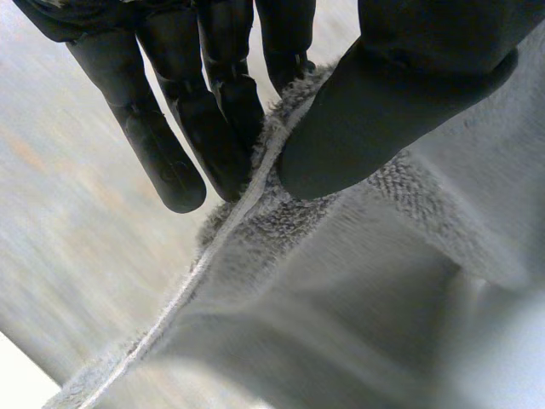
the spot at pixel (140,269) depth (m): 0.564
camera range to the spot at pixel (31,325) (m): 0.549
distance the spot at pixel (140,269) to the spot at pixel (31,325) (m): 0.197
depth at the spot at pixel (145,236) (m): 0.558
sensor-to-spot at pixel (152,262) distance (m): 0.560
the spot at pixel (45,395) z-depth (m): 0.499
